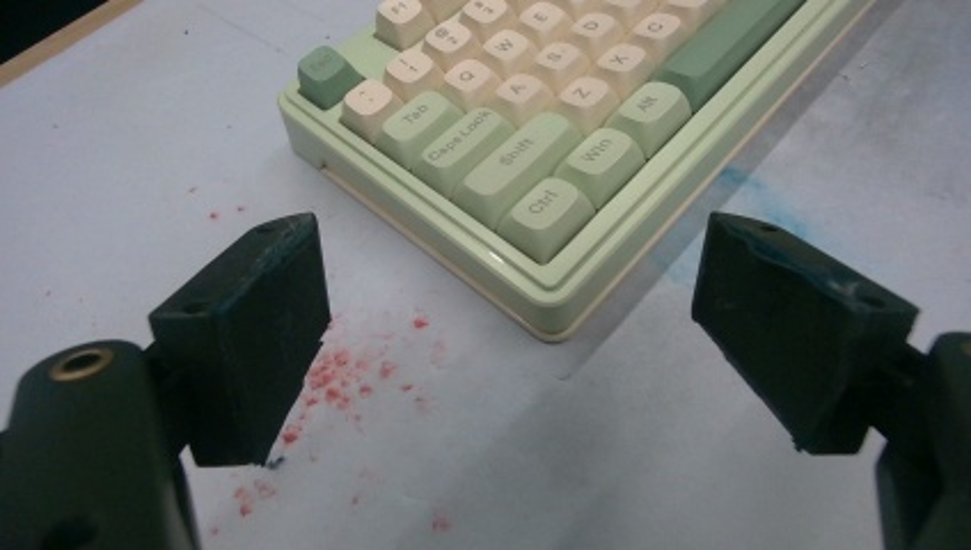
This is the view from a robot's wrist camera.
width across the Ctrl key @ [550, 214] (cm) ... 2
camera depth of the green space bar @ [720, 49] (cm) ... 15
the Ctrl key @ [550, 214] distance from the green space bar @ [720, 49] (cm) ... 8
